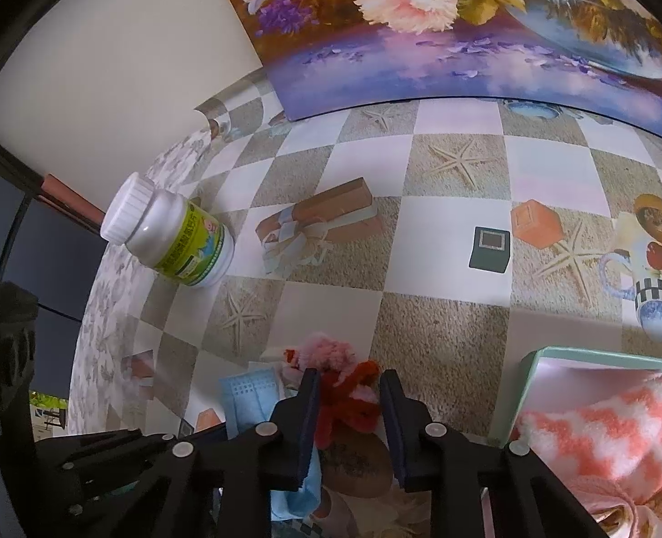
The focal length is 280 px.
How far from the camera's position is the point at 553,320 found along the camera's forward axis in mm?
98

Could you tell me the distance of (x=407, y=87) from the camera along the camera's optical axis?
19.6cm

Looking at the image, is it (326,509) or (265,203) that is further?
(265,203)

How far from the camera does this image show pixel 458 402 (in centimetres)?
10.5

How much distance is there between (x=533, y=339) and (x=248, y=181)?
0.851 feet

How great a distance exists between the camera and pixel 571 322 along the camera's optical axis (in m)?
0.09

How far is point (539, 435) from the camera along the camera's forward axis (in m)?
0.06

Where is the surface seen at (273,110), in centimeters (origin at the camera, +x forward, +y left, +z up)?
(30.6, 7.4, 20.2)

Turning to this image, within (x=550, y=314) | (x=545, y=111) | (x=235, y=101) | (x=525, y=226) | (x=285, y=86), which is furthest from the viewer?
(x=235, y=101)

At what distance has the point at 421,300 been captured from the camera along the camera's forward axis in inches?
5.25

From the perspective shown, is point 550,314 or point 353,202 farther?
point 353,202

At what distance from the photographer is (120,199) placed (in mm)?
142

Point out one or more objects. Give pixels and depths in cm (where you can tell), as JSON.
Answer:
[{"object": "patterned tablecloth", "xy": [442, 328], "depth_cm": 12.3}, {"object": "coral-and-white fluffy sock", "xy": [601, 433]}, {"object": "open teal-rimmed box", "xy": [531, 374], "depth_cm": 7.0}]

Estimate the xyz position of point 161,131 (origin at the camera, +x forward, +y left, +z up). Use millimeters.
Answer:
(479, 373, 314)

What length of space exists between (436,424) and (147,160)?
81.0cm

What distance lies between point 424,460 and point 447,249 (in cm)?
10.5

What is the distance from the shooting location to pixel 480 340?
0.11m

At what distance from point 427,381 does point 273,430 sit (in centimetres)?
7.6
